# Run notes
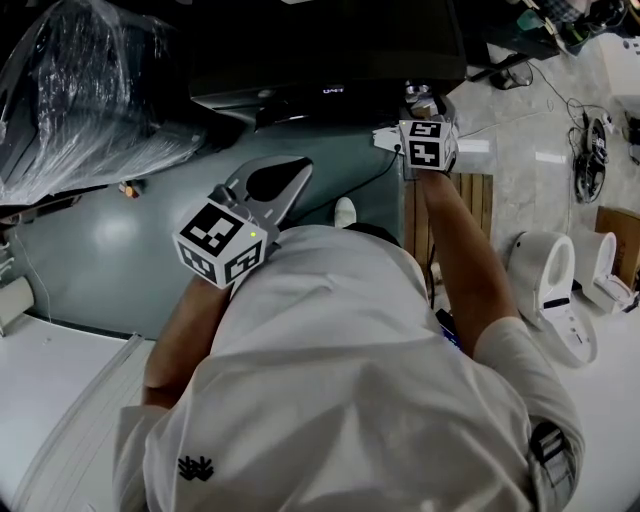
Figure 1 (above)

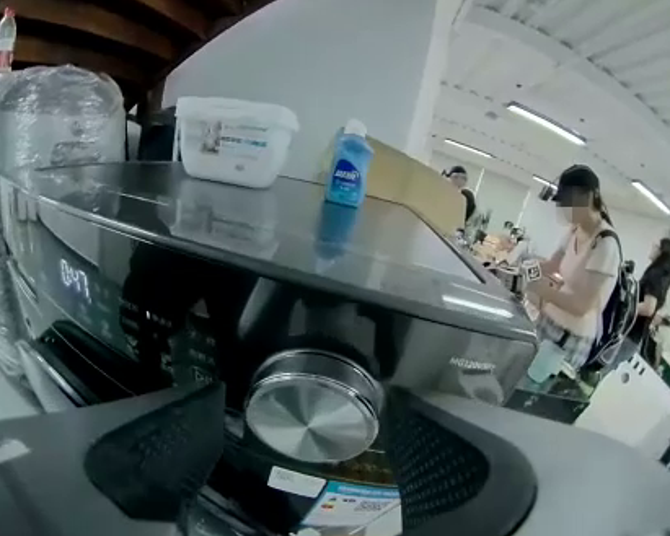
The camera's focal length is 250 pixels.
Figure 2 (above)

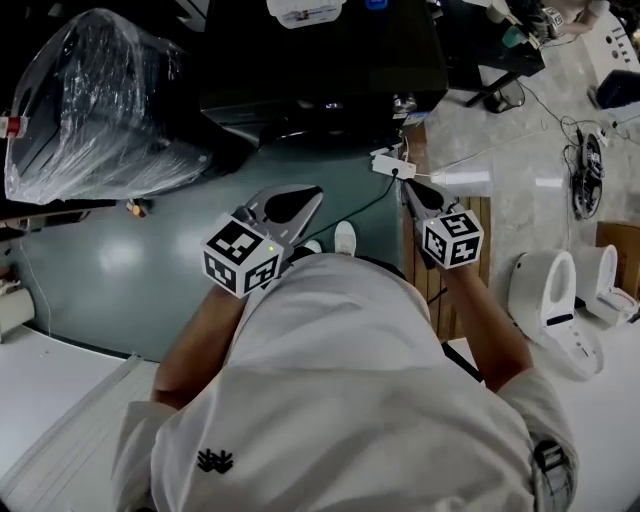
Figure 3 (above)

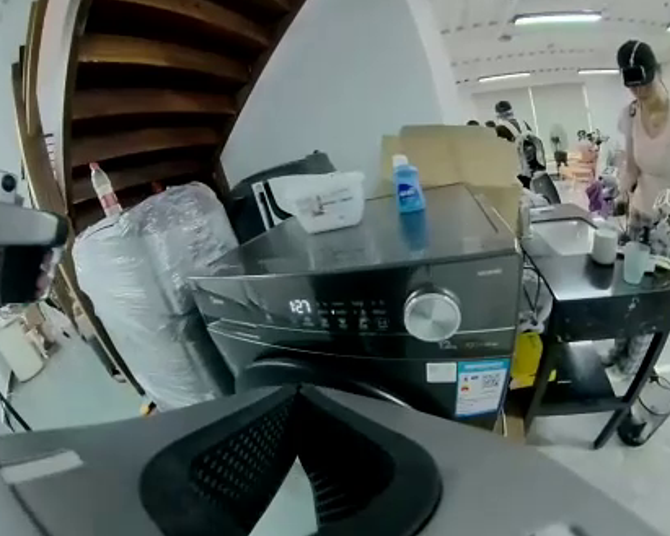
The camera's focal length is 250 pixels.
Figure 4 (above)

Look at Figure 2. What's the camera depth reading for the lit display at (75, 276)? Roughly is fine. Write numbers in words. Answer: Twelve centimetres.
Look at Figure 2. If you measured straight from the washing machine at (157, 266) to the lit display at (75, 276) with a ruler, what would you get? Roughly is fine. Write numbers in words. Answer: Nine centimetres.
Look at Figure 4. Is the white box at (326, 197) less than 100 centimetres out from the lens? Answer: Yes.
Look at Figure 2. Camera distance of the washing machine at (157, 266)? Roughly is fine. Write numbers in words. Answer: Ten centimetres.
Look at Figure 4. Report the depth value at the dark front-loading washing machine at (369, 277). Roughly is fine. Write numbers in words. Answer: Thirty centimetres.
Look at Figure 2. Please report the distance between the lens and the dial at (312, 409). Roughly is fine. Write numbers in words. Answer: Ten centimetres.
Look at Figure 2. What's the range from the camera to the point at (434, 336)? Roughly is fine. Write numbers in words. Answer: Ten centimetres.
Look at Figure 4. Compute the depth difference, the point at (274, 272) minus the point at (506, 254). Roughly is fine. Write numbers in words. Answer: Thirteen centimetres.
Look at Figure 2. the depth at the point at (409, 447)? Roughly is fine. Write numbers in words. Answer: Seven centimetres.
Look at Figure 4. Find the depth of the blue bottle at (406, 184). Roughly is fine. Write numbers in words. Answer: Forty-eight centimetres.
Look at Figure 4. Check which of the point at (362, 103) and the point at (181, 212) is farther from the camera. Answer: The point at (362, 103).
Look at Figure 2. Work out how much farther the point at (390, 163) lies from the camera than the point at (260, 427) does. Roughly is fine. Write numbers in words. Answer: Eighty-one centimetres.
